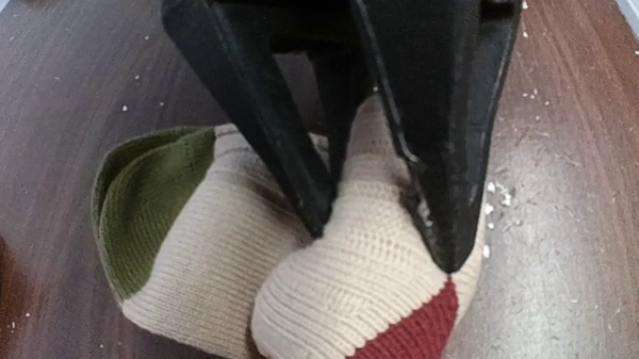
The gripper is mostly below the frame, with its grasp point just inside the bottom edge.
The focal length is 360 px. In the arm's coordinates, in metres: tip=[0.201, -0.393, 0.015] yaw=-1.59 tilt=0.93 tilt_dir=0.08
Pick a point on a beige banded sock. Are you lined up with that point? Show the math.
Beige banded sock: at (362, 307)
Spot straight below the gripper: (353, 356)
Error right in the picture ≈ 0.008 m
Error up in the picture ≈ 0.009 m
Picture right, in the arm's axes = (cos(yaw), sin(yaw)) = (cos(-1.59), sin(-1.59)) = (-0.019, -1.000)
Picture up, in the arm's axes = (-sin(yaw), cos(yaw)) = (1.000, -0.019)
Move = error right × picture right + error up × picture up = 0.008 × (-0.019, -1.000) + 0.009 × (1.000, -0.019) = (0.009, -0.008) m
Goal = tip + move = (0.201, -0.393) + (0.009, -0.008) = (0.210, -0.401) m
Length of the move = √(0.009² + (-0.008)²) = 0.012 m
Lined up (within 0.02 m)? 0.012 < 0.02, so yes
